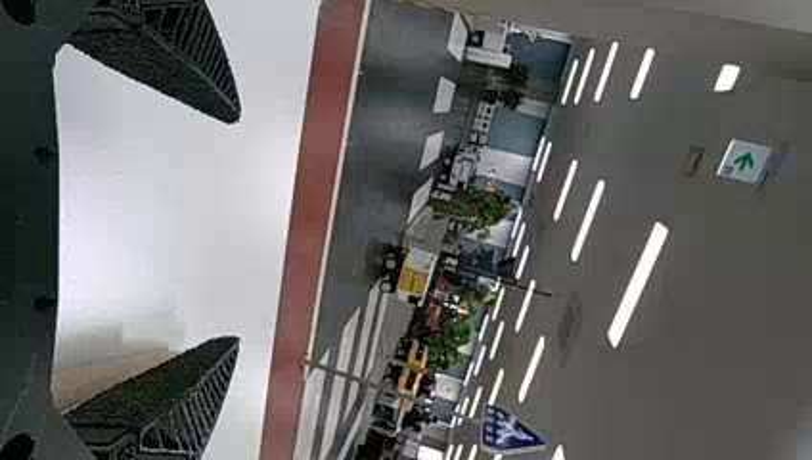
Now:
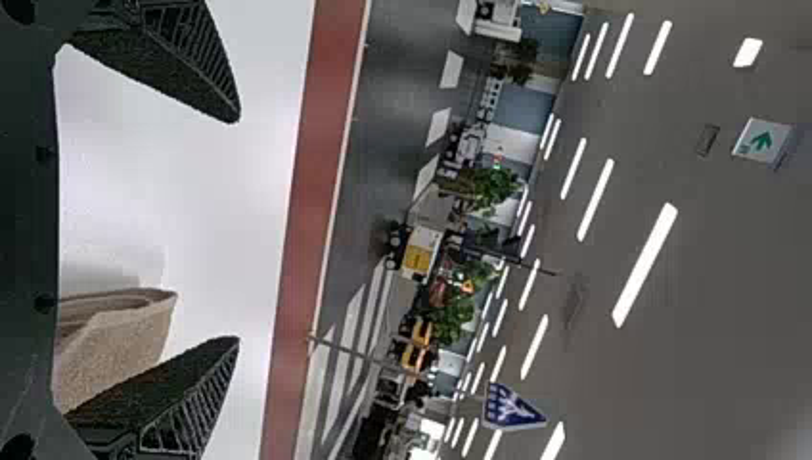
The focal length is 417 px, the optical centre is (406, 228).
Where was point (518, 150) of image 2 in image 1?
[510, 172]
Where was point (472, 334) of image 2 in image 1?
[468, 357]
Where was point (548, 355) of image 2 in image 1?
[546, 377]
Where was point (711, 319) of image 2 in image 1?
[705, 336]
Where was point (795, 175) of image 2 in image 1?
[778, 194]
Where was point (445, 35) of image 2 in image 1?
[437, 62]
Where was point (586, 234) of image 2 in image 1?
[580, 255]
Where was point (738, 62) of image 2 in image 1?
[718, 87]
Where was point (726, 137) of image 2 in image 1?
[711, 158]
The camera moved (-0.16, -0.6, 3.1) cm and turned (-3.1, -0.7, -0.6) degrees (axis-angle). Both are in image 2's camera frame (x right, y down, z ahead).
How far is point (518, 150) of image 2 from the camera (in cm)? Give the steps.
Match in image 1: (510, 172)
Lens distortion: small
Corrected for the turn = (510, 172) rotated by (3.1, 0.7, 0.6) degrees = (517, 150)
Disparity in x = 517 - 518 = -1 px, too small to triangulate
Depth: about 1465.3 cm
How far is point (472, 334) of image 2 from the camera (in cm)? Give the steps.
Match in image 1: (468, 357)
Lens distortion: small
Corrected for the turn = (468, 357) rotated by (3.1, 0.7, 0.6) degrees = (471, 334)
Disparity in x = 471 - 472 = -1 px, too small to triangulate
Depth: about 1317.3 cm
